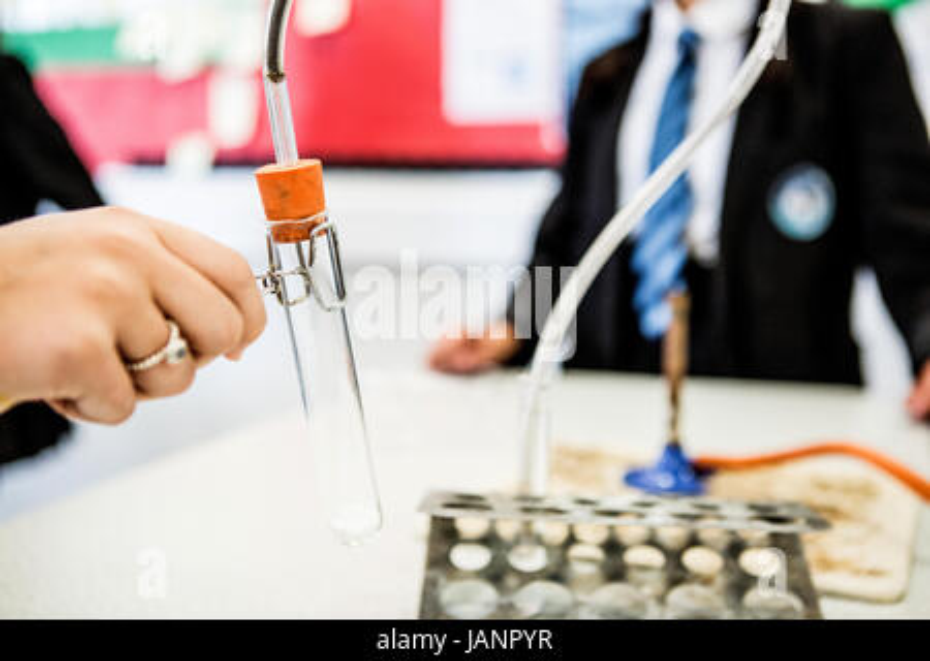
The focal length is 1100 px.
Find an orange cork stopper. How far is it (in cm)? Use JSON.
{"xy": [292, 199], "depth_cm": 42.6}
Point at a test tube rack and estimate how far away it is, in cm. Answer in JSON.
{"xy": [614, 558], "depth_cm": 52.3}
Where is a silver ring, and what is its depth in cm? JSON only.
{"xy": [166, 352], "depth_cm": 43.1}
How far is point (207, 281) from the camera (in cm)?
43.5
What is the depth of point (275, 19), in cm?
41.1
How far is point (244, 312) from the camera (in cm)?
45.7
